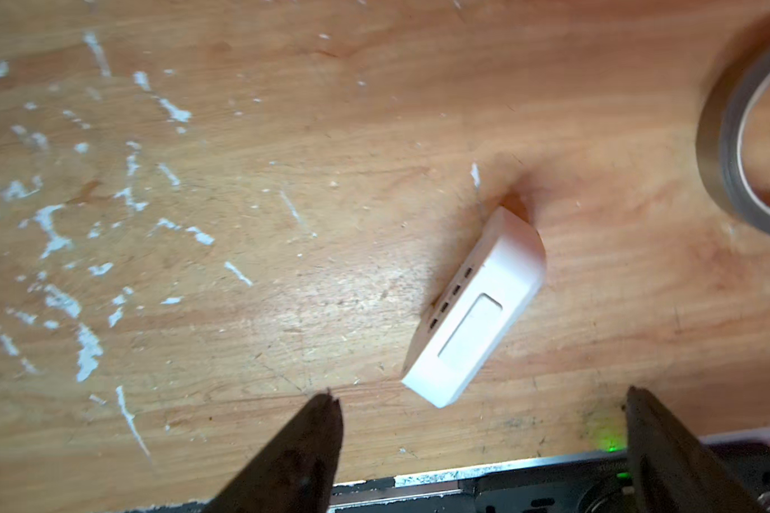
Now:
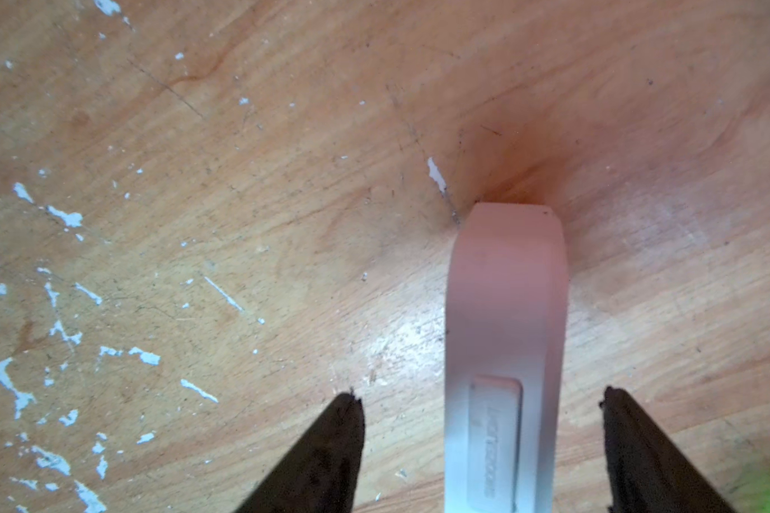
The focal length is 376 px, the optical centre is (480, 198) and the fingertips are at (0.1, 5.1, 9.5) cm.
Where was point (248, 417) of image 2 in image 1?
[273, 303]
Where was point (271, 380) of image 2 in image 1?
[304, 279]
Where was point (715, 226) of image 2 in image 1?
[622, 254]
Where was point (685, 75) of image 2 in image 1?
[631, 166]
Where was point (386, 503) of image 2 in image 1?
[361, 387]
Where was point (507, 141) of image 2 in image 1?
[524, 169]
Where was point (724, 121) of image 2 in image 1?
[643, 197]
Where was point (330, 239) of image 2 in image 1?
[388, 193]
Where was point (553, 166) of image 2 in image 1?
[545, 193]
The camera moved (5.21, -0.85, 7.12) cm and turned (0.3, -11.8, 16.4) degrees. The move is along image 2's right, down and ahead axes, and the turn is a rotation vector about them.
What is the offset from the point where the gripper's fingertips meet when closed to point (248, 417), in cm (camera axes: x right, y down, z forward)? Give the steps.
Match in image 1: (273, 303)
Lens distortion: small
With the camera's turn undone = (273, 303) rotated by (-0.3, 11.8, -16.4) degrees = (398, 337)
Shift in x = 398 - 248 = 150 px
Pixels from centre = 398 - 480 = -82 px
Depth = (focal length × move right - pixels from centre × move ahead) / shift = (376 × 5.21 - (-82) × 7.12) / 150 = (1958.96 - (-583.84)) / 150 = 2542.8 / 150 = 17.0 cm
Right of the camera ≈ -10.6 cm
Down from the camera ≈ 9.3 cm
Offset = (right, down, depth) - fingertips = (-10.6, 9.3, 17.0) - (0.1, 5.1, 9.5) = (-10.7, 4.2, 7.5) cm
If I closed now, would that point be between the fingertips? no
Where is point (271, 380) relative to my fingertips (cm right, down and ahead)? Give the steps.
Match in image 1: (304, 279)
Lens distortion: small
With the camera's turn undone = (304, 279) rotated by (-0.3, 11.8, -16.4) degrees = (418, 309)
Shift in x = 418 - 271 = 147 px
Pixels from centre = 418 - 480 = -62 px
Depth = (focal length × move right - pixels from centre × move ahead) / shift = (376 × 5.21 - (-62) × 7.12) / 147 = (1958.96 - (-441.44)) / 147 = 2400.4 / 147 = 16.3 cm
Right of the camera ≈ -9.1 cm
Down from the camera ≈ 7.4 cm
Offset = (right, down, depth) - fingertips = (-9.1, 7.4, 16.3) - (0.1, 5.1, 9.5) = (-9.2, 2.3, 6.8) cm
If I closed now, would that point be between the fingertips? no
